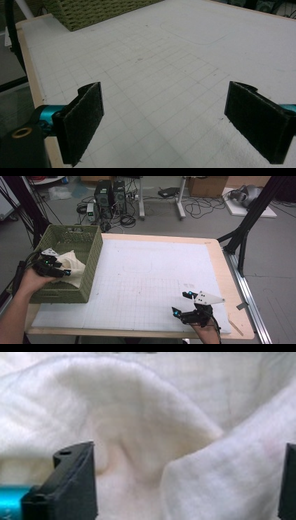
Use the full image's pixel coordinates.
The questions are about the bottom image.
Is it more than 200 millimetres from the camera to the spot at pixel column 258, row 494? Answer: Nope
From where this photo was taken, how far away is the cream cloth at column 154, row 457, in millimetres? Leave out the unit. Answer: 144
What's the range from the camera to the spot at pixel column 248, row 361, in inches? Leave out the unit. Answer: 6.6
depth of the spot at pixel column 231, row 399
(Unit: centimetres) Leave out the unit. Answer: 16.4
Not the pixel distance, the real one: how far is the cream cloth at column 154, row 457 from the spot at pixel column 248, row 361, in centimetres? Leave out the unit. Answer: 7.1
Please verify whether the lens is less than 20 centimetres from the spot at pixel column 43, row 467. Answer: Yep
